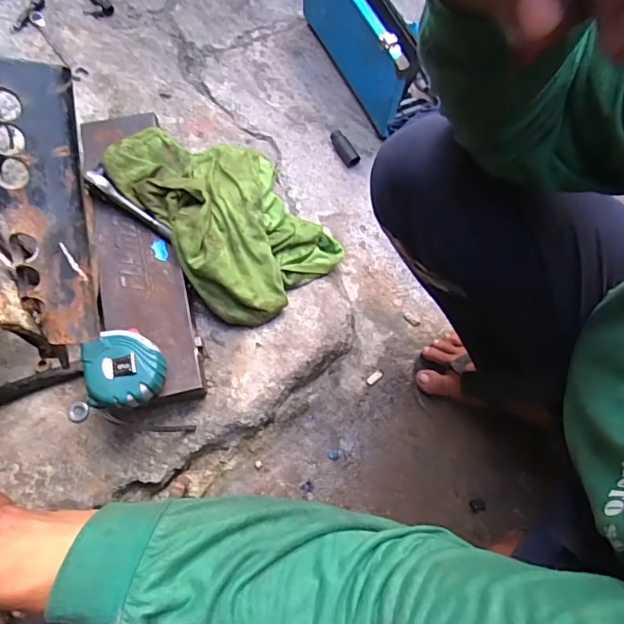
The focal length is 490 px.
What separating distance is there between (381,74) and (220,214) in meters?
0.35

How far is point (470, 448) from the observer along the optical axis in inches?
27.20

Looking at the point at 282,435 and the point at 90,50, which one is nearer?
the point at 282,435

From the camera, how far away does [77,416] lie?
0.63 metres

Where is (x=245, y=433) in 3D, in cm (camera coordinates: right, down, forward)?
(-9.0, 16.5, 66.2)

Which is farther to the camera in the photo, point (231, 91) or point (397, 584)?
point (231, 91)

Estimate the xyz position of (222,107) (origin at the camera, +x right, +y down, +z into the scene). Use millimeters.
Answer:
(-159, -361, 859)

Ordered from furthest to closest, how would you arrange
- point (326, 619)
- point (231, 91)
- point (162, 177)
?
1. point (231, 91)
2. point (162, 177)
3. point (326, 619)

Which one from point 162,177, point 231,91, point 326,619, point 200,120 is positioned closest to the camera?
point 326,619

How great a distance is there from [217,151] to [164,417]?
15.74 inches

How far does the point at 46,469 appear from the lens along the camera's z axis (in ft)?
1.99

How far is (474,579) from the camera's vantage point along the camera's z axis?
263 millimetres

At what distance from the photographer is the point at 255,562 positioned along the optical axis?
28.6 centimetres

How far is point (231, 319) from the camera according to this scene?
2.173 ft

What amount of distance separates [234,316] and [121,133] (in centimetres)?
31.9

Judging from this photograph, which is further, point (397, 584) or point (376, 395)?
point (376, 395)

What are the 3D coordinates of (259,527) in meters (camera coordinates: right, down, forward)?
(-0.033, 0.136, 0.308)

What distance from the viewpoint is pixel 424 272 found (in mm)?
484

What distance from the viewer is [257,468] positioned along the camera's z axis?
2.145ft

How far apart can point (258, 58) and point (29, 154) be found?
31.26 inches

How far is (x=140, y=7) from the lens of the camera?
936mm

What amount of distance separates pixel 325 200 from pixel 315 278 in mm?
170

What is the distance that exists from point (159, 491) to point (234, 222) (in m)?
0.37
